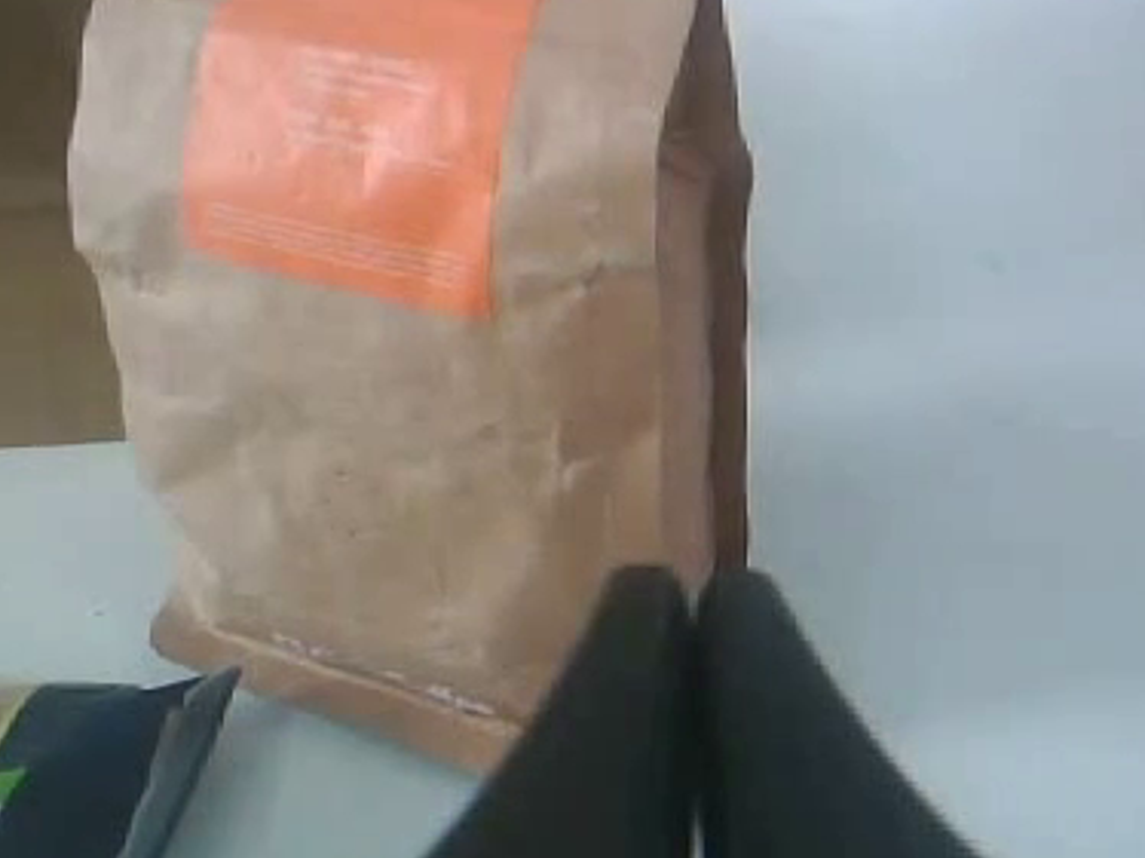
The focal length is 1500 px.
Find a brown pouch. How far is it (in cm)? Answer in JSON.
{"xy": [411, 160], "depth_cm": 26.5}
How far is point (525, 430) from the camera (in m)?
0.28
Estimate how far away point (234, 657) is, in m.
0.35
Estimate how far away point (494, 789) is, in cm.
8.3
